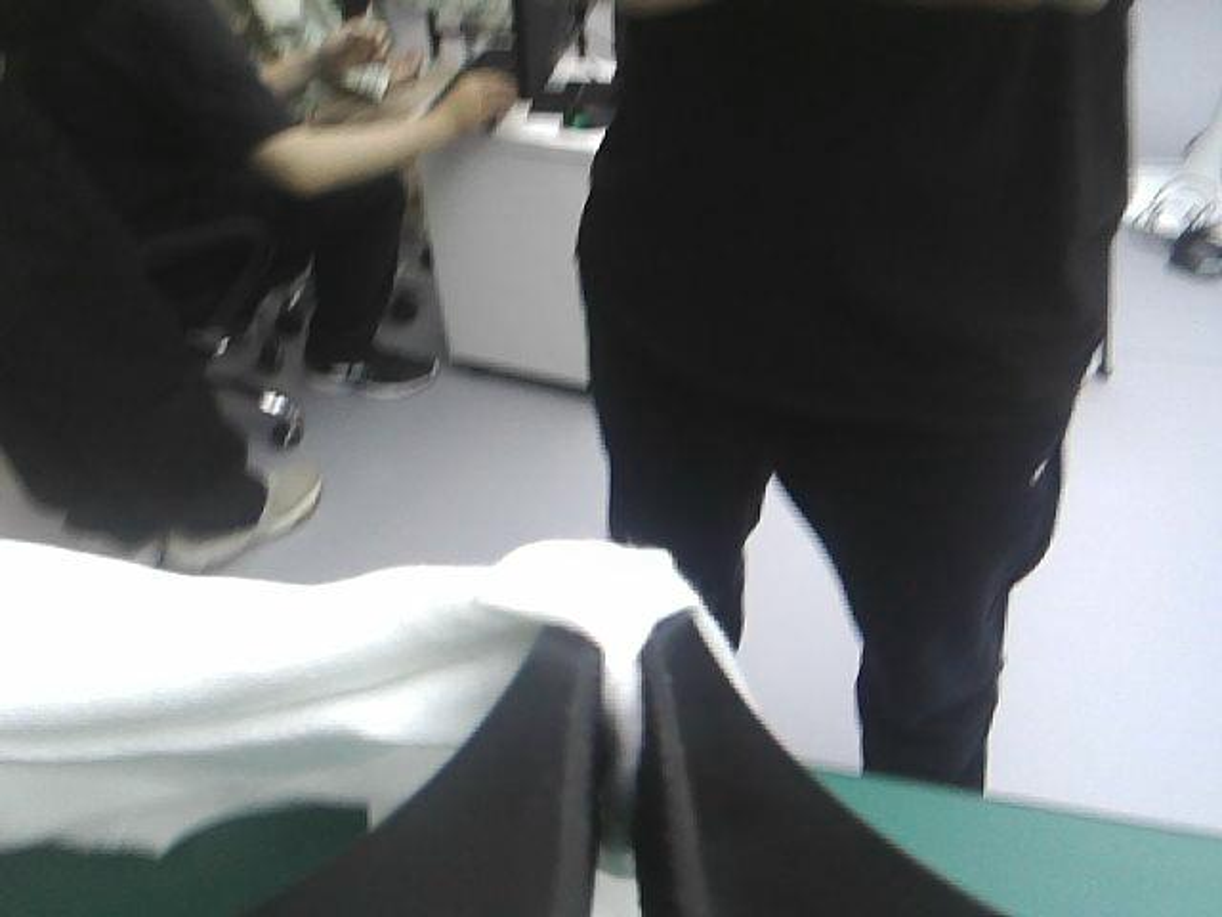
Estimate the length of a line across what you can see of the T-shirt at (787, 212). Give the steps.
Real size ≈ 36.4 cm
Edge pixels: (587, 212), (1121, 212)
Size in pixels = 1121 - 587 = 534 px
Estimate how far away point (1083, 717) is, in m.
1.269
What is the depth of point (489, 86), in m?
1.421
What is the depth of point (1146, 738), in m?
1.243
